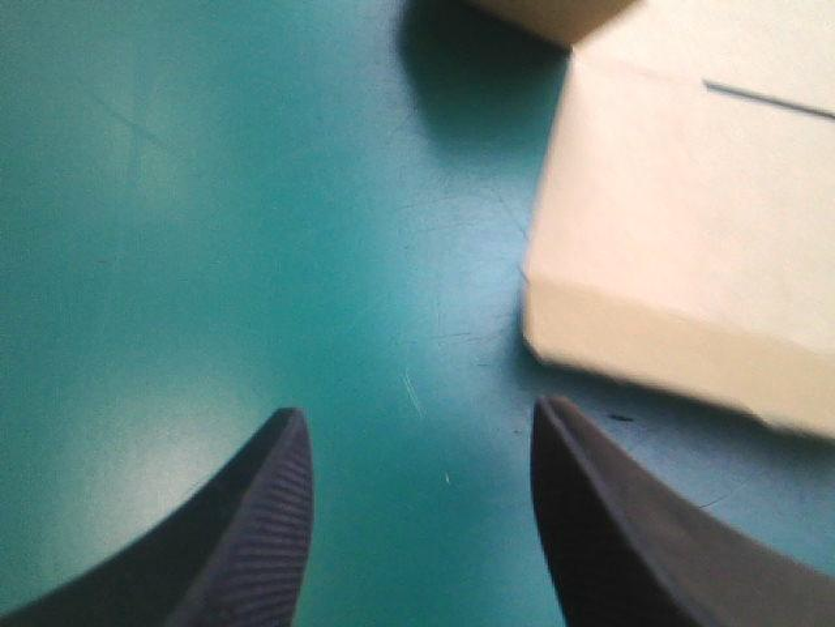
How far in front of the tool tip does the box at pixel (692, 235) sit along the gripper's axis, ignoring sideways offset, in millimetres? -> About 171 mm.
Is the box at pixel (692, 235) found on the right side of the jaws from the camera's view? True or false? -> True.
